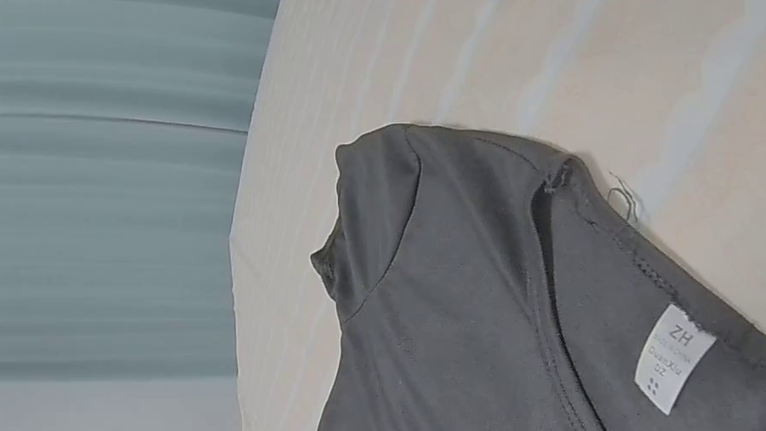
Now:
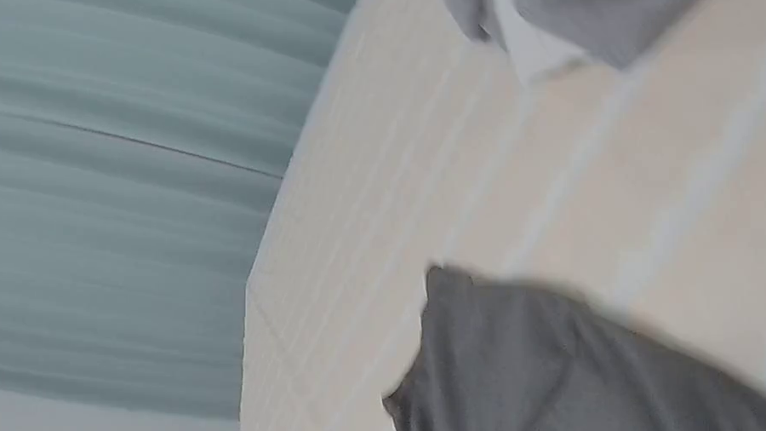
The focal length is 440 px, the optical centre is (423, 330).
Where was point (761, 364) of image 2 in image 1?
[518, 125]
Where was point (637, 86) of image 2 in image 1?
out of view
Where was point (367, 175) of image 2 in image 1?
[305, 101]
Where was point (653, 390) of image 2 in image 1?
[451, 166]
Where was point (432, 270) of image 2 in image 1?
[339, 149]
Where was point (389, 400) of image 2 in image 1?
[316, 259]
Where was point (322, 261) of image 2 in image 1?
[281, 186]
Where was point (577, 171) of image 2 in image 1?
[419, 43]
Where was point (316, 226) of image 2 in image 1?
[275, 160]
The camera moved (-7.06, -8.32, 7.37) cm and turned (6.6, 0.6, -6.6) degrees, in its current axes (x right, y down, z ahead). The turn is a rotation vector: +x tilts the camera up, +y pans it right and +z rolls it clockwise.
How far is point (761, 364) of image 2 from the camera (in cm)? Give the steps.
Match in image 1: (518, 125)
Lens distortion: too large to triangulate
Depth by eye ≈ 13.8 cm
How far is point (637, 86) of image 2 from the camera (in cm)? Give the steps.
Match in image 1: out of view, so can't triangulate
Depth by eye ≈ 20.1 cm
